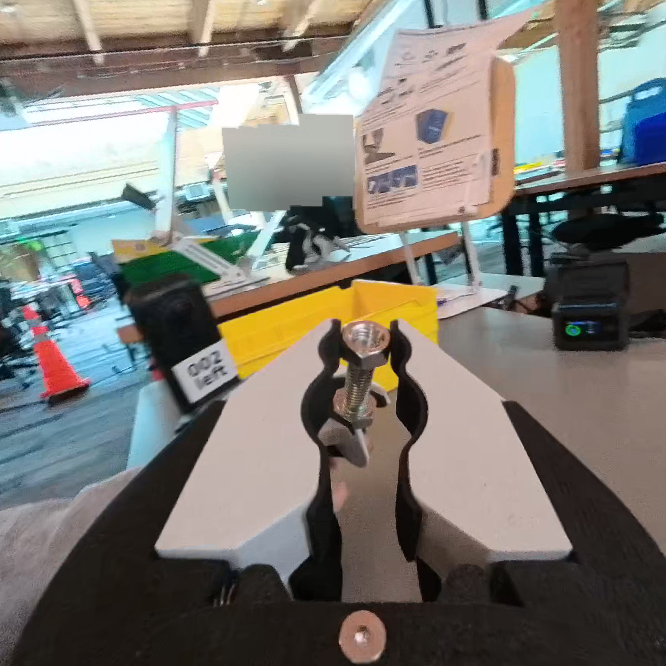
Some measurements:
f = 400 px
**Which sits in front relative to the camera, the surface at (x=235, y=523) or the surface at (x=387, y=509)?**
the surface at (x=235, y=523)

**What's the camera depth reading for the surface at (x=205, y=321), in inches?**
10.7 inches

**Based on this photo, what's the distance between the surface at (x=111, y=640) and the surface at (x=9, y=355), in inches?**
208.2 inches

